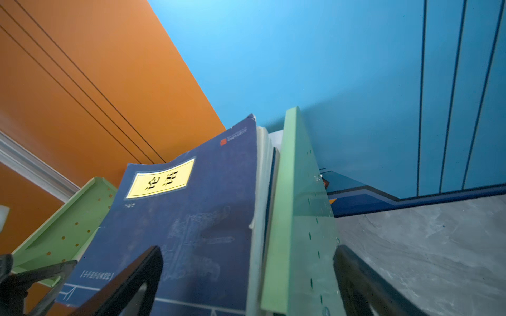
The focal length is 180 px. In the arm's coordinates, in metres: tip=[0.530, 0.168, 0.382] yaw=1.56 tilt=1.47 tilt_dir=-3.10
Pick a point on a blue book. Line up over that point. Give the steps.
Blue book: at (190, 204)
Where the gripper would land: (244, 254)
Gap right in the image ≈ -0.044 m
Gap up in the image ≈ 0.046 m
Image right, in the arm's axes = (cos(yaw), sin(yaw)) = (cos(1.56), sin(1.56)) = (0.011, 1.000)
Image up, in the arm's axes = (-sin(yaw), cos(yaw)) = (-1.000, 0.011)
Move = gap right × image right + gap up × image up = -0.044 × (0.011, 1.000) + 0.046 × (-1.000, 0.011) = (-0.046, -0.043) m
New position = tip + move = (0.530, 0.168) + (-0.046, -0.043) = (0.484, 0.125) m
Length of the move = √((-0.046)² + (-0.043)²) = 0.063 m
Lined up before moving (within 0.02 m)? 0.063 ≥ 0.02, so no
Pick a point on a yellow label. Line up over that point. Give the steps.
Yellow label: at (151, 183)
Where the gripper would land: (244, 254)
Gap right in the image ≈ -0.109 m
Gap up in the image ≈ 0.096 m
Image right, in the arm's axes = (cos(yaw), sin(yaw)) = (cos(1.56), sin(1.56)) = (0.011, 1.000)
Image up, in the arm's axes = (-sin(yaw), cos(yaw)) = (-1.000, 0.011)
Move = gap right × image right + gap up × image up = -0.109 × (0.011, 1.000) + 0.096 × (-1.000, 0.011) = (-0.097, -0.108) m
New position = tip + move = (0.530, 0.168) + (-0.097, -0.108) = (0.433, 0.060) m
Length of the move = √((-0.097)² + (-0.108)²) = 0.145 m
Lined up before moving (within 0.02 m)? 0.145 ≥ 0.02, so no
